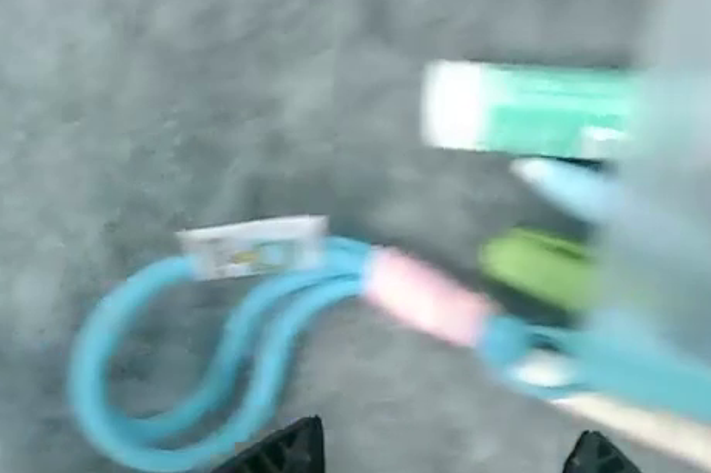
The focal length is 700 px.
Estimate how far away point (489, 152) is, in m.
0.173
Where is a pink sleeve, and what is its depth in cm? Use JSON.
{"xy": [422, 296], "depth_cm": 17.7}
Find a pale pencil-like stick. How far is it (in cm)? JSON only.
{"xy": [699, 439], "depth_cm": 17.0}
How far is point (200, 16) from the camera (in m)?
0.187
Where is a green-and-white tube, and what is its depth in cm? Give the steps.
Pixel: (529, 107)
Edges: (420, 105), (629, 115)
Span in the image = sqrt((629 - 420)^2 + (115 - 105)^2) = 209 px
Physical span ≈ 5.0 cm
Depth = focal length * physical span / span in the image = 700 * 5.0 / 209 = 16.7 cm
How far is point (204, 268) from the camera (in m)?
0.193
